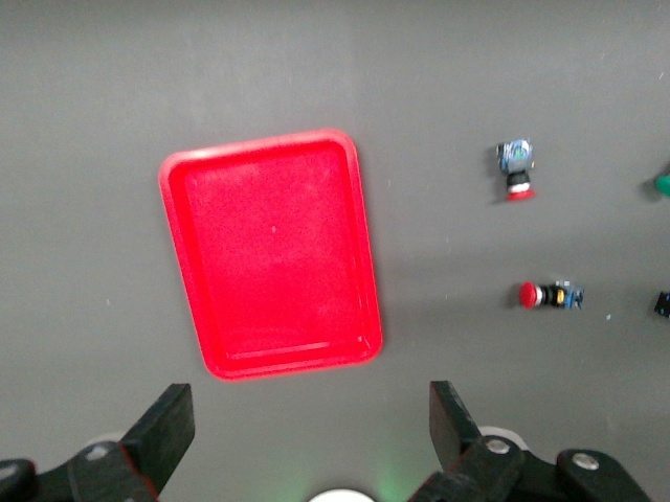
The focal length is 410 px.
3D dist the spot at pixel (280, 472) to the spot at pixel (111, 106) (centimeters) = 61.4
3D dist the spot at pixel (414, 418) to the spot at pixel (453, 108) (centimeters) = 47.4
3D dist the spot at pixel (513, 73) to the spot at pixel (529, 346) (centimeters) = 39.6
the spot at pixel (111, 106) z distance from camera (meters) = 0.538
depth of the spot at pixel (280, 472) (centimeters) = 67.4
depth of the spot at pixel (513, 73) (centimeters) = 53.0
